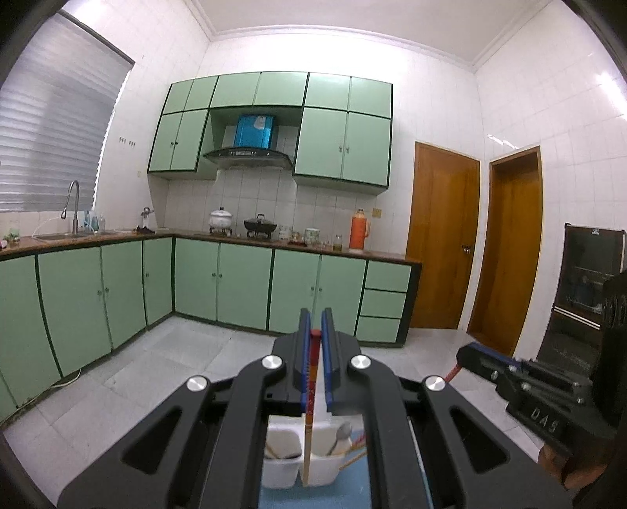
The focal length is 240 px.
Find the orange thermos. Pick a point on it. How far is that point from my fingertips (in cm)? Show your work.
Where the fingertips would meet: pixel (314, 319), depth ≈ 13.1 cm
Orange thermos: pixel (359, 230), depth ≈ 187.4 cm
Forward = object depth - fingertip depth = 187.4 - 13.1 = 174.3 cm
Right of the fingertips ≈ 34.7 cm
Down from the fingertips ≈ -24.4 cm
Straight-line distance = sqrt(forward^2 + right^2 + down^2) = sqrt(174.3^2 + 34.7^2 + (-24.4)^2) = 179.4 cm
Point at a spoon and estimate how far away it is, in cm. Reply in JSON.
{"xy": [342, 433], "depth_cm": 31.4}
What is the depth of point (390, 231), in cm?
236.4
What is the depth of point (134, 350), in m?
1.244
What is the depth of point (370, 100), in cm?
176.4
